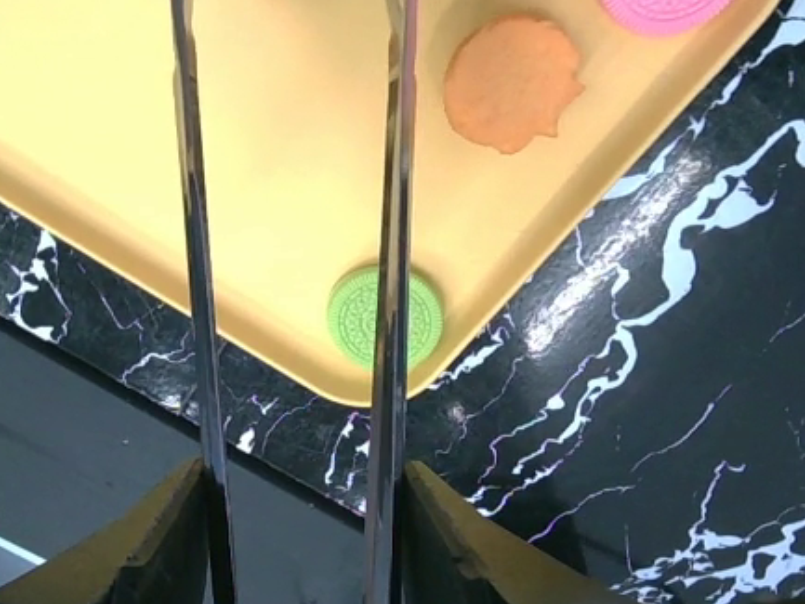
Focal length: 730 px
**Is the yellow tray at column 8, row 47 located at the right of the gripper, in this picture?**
no

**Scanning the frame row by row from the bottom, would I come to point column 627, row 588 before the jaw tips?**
yes

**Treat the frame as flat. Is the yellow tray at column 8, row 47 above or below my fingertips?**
above

